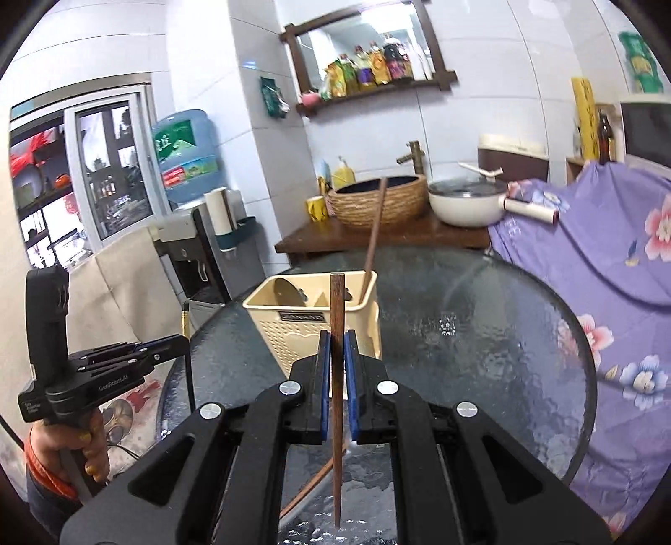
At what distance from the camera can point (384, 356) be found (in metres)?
0.372

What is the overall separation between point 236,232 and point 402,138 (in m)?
0.834

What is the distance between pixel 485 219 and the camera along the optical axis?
0.677 meters

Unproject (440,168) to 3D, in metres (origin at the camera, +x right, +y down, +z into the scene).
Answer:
(0.480, -0.467, 1.044)

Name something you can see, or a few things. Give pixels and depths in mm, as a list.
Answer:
- wooden chopstick (336, 319): 126 mm

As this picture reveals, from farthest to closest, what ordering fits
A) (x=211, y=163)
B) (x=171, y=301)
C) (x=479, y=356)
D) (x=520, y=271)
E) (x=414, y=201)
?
(x=171, y=301) → (x=211, y=163) → (x=414, y=201) → (x=520, y=271) → (x=479, y=356)

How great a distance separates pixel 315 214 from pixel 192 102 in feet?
2.848

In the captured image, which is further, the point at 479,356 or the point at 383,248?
the point at 383,248

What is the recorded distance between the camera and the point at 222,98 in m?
0.850

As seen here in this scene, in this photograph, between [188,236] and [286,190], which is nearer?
[188,236]

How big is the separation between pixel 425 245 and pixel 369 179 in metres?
0.547

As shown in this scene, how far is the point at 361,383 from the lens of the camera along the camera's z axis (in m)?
0.080

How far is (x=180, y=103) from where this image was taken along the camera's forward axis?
37.01 inches

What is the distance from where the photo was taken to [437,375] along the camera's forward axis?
31.1cm

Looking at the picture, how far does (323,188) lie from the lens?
4.098 feet

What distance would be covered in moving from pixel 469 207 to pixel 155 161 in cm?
135.8

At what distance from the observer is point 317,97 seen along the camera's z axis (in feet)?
3.321

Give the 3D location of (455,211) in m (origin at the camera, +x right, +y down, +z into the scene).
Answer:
(0.365, -0.180, 0.709)
